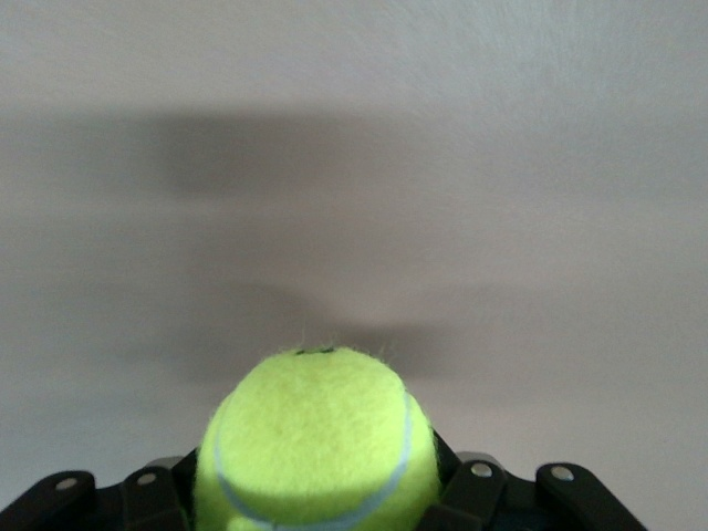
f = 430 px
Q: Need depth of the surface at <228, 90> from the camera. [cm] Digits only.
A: 15.5
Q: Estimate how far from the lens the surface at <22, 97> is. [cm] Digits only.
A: 15.7
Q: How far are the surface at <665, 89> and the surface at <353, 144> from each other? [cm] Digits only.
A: 11.4
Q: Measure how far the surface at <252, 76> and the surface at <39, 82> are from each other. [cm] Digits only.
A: 7.8
